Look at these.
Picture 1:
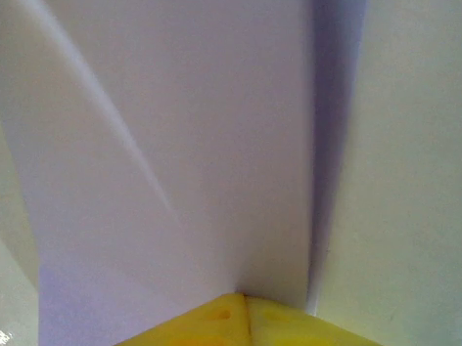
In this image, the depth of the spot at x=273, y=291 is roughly eight centimetres.
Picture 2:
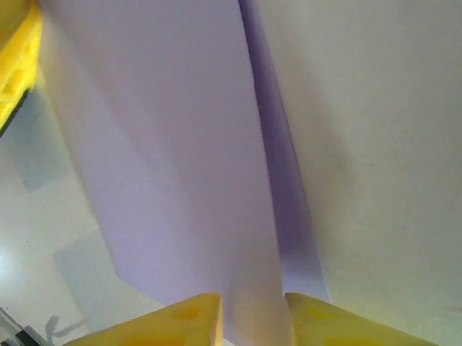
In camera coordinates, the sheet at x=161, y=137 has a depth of eleven centimetres.
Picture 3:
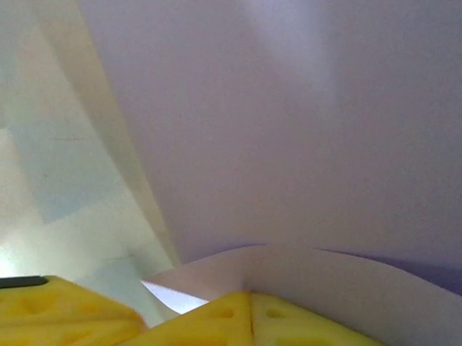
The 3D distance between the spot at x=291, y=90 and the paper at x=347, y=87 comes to one centimetre.
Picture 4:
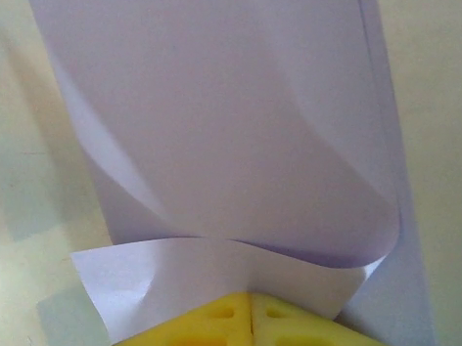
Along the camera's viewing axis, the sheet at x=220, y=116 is eight centimetres out.
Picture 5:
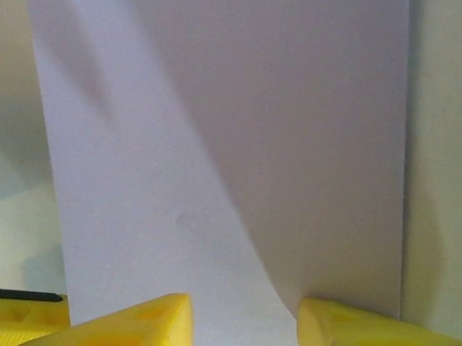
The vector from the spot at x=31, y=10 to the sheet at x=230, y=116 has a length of seven centimetres.
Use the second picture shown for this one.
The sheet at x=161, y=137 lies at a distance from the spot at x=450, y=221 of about seven centimetres.
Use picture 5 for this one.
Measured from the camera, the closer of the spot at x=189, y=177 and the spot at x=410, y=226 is the spot at x=410, y=226.
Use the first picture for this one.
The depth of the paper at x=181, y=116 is seven centimetres.
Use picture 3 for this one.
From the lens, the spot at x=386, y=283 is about six centimetres away.
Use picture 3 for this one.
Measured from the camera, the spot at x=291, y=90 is six centimetres away.
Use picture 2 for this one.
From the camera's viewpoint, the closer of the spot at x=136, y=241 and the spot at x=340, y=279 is the spot at x=340, y=279.
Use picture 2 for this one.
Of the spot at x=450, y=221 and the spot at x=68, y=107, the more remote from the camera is the spot at x=68, y=107.
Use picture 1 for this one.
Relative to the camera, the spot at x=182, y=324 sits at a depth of seven centimetres.
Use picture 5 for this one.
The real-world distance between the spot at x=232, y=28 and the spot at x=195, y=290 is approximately seven centimetres.
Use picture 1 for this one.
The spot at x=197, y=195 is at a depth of eight centimetres.
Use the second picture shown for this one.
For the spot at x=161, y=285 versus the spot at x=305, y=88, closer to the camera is the spot at x=305, y=88.
